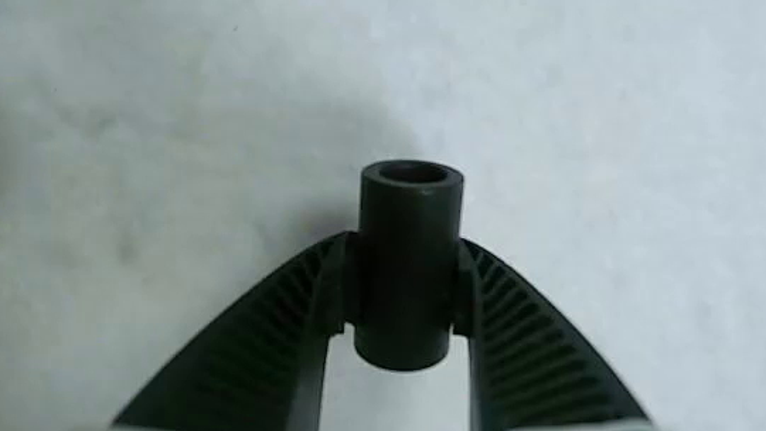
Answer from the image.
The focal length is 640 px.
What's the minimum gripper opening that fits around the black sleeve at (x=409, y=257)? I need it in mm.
19 millimeters, roughly.

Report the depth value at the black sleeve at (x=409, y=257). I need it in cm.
12 centimeters from the camera.

